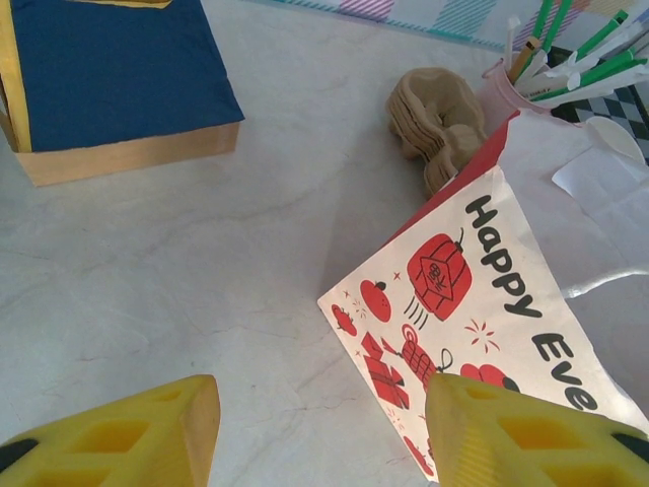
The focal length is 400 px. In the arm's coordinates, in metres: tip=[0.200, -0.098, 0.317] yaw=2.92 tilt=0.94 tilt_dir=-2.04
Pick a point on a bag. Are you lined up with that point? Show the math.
Bag: at (487, 295)
Spot straight below the gripper: (211, 425)
Offset right in the image ≈ 0.121 m
Offset up in the image ≈ 0.060 m
Image right, in the arm's axes = (cos(yaw), sin(yaw)) = (cos(2.92), sin(2.92)) = (-0.976, 0.220)
Image up, in the arm's axes = (-sin(yaw), cos(yaw)) = (-0.220, -0.976)
Move = offset right * image right + offset up * image up = 0.121 * (-0.976, 0.220) + 0.060 * (-0.220, -0.976) = (-0.131, -0.032) m
New position = tip + move = (0.200, -0.098) + (-0.131, -0.032) = (0.069, -0.130) m
Length of the move = sqrt((-0.131)^2 + (-0.032)^2) = 0.135 m
Lined up (within 0.02 m)? 0.135 >= 0.02, so no
